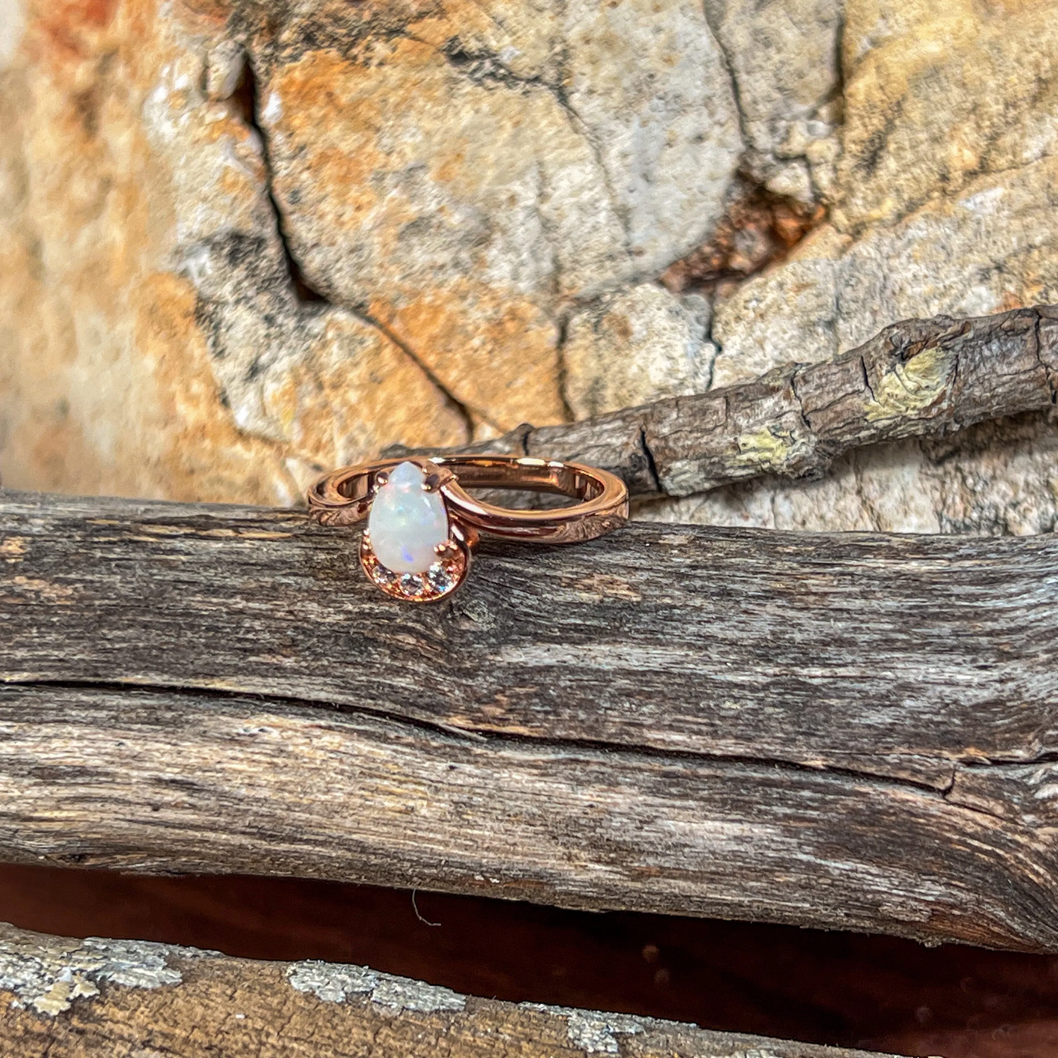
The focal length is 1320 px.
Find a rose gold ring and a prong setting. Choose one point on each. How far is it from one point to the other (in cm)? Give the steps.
Rose gold ring: pixel (454, 519), depth ≈ 8.5 cm
Prong setting: pixel (422, 581), depth ≈ 8.3 cm
Offset across the image ≈ 0.4 cm
Depth offset = 8.5 − 8.3 = 0.2 cm
Distance = √(offset across the image² + depth offset²) = √(0.4² + 0.2²) = 0.4 cm
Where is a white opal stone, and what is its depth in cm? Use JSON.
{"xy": [406, 522], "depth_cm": 8.3}
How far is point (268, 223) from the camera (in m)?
0.11
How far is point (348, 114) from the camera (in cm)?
10.8
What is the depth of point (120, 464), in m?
0.12
